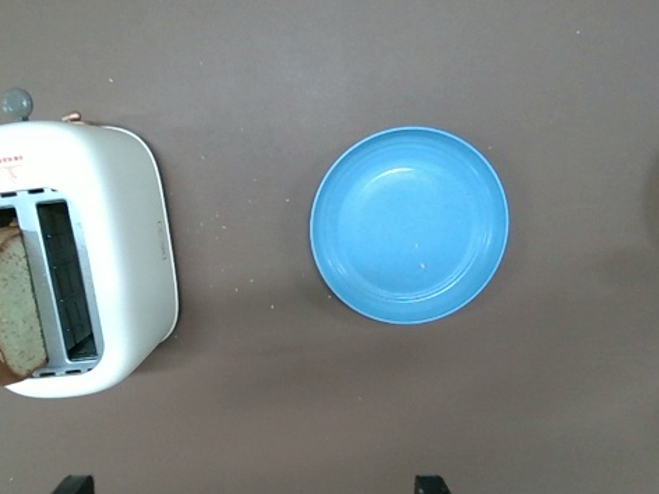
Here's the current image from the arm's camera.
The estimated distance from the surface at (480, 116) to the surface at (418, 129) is 7.3 cm.
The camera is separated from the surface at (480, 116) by 56.3 cm.
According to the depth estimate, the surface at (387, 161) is 55.6 cm from the camera.
